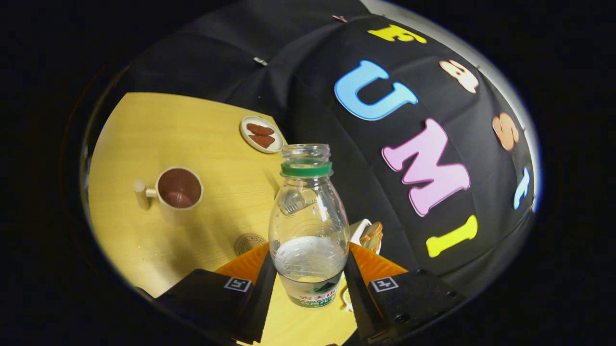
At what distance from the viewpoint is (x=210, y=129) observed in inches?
18.36

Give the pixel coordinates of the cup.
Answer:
(178, 190)

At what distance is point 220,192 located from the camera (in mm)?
348

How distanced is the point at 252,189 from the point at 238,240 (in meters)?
0.190

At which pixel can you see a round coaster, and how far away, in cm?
[249,242], 30.8 cm

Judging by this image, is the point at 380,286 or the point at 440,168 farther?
the point at 440,168

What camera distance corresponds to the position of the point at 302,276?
0.323 feet

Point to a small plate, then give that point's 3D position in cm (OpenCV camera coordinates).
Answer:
(261, 134), at (-21.9, -22.1, 63.3)

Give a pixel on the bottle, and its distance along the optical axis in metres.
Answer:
(309, 226), 0.098 metres

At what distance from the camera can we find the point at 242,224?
13.10 inches

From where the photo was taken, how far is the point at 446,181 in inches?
17.69

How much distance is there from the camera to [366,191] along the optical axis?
23.82 inches

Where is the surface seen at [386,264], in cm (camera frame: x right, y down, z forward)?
(5.4, 7.1, 9.0)

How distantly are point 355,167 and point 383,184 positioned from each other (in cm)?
13.4

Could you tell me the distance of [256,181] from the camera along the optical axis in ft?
1.581

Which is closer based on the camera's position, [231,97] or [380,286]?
[380,286]

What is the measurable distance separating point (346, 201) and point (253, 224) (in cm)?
41.1

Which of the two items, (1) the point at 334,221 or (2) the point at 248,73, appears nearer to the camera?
(1) the point at 334,221

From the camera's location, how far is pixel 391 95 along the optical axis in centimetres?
50.5

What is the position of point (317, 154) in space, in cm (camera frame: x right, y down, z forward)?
(0.3, -1.8, 9.8)

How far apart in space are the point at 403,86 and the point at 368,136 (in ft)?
1.060

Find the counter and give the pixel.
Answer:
[144, 139]
